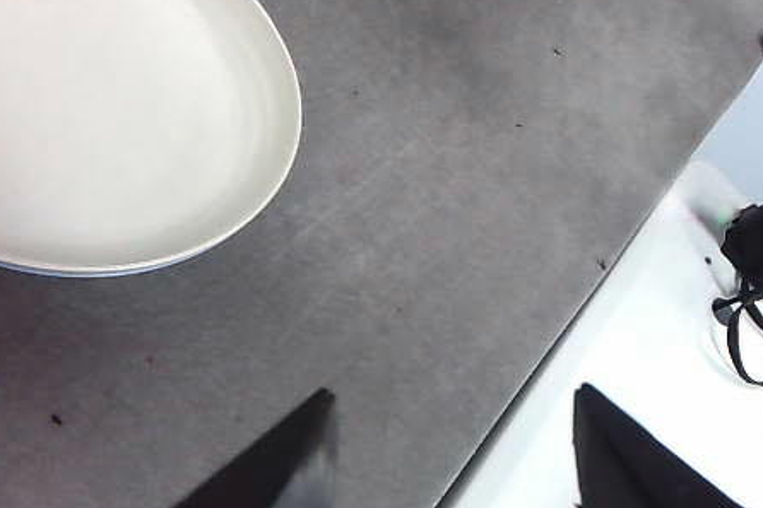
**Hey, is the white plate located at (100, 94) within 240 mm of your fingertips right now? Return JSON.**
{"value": false}

